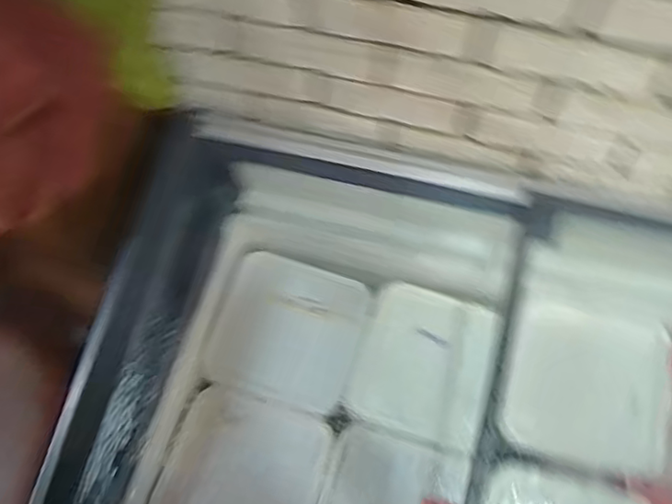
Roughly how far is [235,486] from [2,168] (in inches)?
22.12

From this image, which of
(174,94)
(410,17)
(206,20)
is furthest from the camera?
(174,94)

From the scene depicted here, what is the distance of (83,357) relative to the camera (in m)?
0.817

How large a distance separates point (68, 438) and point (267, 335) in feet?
1.069

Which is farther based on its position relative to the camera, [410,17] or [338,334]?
[338,334]

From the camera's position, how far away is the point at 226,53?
0.831 m

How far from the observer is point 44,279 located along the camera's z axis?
4.455ft

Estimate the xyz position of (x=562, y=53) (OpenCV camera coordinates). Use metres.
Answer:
(0.238, -0.208, 0.663)

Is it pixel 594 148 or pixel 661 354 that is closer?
pixel 594 148

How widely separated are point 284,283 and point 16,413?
0.723 metres

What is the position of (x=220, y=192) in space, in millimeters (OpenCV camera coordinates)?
(-179, -92, 1002)

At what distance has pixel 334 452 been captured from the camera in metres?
0.966

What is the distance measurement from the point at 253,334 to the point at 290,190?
0.238 meters

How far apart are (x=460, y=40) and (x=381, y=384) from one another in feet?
1.758

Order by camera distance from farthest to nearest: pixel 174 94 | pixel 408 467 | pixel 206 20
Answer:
pixel 408 467 > pixel 174 94 > pixel 206 20

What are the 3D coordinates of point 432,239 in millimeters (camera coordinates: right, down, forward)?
(158, -20, 1045)

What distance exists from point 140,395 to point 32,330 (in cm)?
62.8

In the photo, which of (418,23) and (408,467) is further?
(408,467)

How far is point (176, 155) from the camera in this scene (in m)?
0.886

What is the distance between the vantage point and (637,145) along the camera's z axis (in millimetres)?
764

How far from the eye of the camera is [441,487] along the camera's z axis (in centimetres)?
93.7

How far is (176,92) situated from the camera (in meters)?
0.859

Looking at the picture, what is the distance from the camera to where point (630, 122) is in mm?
741
